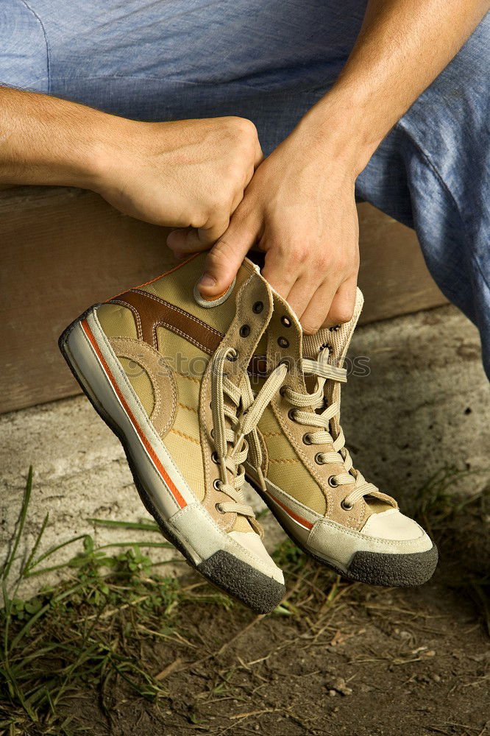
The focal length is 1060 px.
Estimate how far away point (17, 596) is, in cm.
100.6
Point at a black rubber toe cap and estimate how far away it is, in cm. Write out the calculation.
Pixel: (393, 567)
Edges: (347, 570), (435, 566)
Size in pixels = √((435 − 347)² + (570 − 566)²) = 88 px
True size ≈ 7.0 cm
Depth = focal length × true size ÷ size in pixels = 1060 × 7.0 ÷ 88 = 84.3 cm
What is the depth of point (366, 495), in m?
0.894
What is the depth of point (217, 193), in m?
0.805
